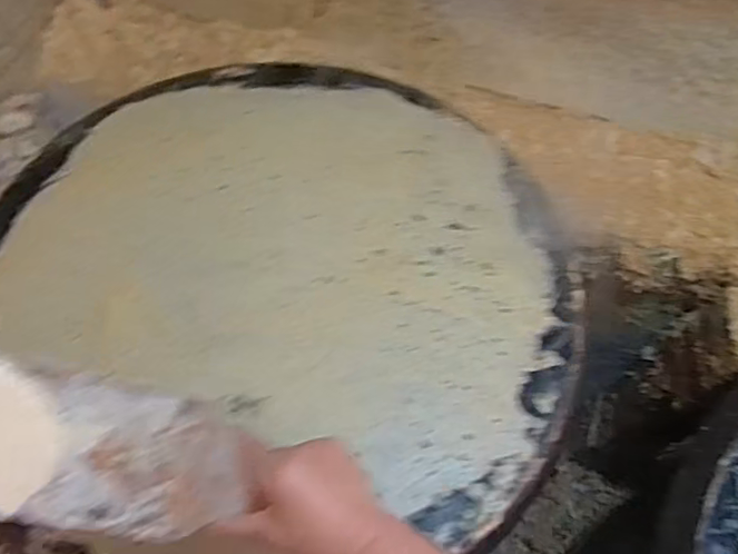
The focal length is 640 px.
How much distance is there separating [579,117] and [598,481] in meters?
0.749

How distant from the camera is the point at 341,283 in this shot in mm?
638

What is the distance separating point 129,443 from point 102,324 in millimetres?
211

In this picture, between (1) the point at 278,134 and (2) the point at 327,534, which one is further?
(1) the point at 278,134

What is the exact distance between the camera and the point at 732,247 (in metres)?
0.810

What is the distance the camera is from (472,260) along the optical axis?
2.182 feet

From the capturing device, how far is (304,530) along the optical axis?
1.321ft

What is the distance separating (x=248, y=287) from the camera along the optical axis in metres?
0.644

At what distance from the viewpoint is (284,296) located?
634 millimetres

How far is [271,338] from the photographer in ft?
2.004

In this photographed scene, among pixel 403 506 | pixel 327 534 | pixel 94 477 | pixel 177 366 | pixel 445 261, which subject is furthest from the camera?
pixel 445 261

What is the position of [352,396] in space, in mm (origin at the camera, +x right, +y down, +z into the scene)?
(-16, 111, 582)

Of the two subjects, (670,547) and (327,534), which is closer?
(327,534)

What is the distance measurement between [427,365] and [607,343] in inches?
31.55

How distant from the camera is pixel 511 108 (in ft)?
3.105

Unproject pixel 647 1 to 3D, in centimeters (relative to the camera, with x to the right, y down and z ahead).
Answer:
(31.8, -31.3, 76.8)

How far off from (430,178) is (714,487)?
1.335 feet

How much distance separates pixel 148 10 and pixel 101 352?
24.85 inches

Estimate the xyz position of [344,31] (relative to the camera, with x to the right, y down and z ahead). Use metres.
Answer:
(-0.036, -0.349, 0.942)

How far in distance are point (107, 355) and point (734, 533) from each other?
572 millimetres

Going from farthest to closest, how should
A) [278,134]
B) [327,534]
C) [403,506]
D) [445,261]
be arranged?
[278,134]
[445,261]
[403,506]
[327,534]

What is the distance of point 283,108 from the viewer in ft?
2.559

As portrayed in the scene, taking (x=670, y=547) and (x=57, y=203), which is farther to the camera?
(x=57, y=203)
